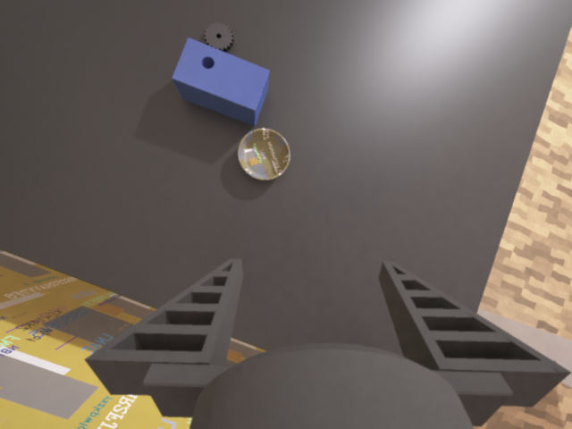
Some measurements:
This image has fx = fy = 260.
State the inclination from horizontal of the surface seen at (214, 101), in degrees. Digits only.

90

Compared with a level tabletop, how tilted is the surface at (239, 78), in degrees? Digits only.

0

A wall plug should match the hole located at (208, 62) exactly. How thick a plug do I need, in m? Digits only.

0.016

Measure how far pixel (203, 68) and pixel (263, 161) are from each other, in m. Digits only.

0.138

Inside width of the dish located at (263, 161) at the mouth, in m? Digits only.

0.069

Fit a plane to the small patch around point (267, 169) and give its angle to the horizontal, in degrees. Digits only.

2

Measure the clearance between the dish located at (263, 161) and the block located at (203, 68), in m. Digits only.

0.013

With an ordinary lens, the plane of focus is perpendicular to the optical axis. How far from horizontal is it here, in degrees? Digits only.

8

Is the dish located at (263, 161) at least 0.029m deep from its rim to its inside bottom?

no

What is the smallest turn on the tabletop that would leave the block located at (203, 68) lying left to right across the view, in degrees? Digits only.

19

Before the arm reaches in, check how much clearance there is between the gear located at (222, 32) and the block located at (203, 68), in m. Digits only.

0.025

